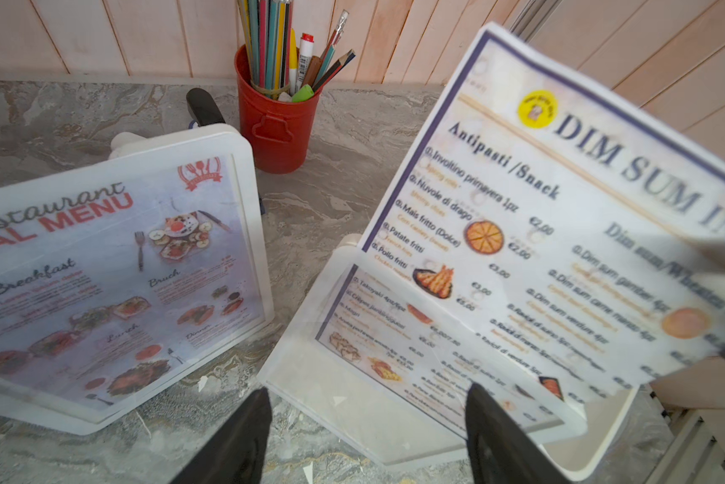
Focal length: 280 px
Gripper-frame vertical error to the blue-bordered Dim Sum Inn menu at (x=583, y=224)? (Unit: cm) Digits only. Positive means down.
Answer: -4.2
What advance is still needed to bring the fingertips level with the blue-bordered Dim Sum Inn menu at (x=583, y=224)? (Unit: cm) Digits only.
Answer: 3.8
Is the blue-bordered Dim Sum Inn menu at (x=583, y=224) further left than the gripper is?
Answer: no
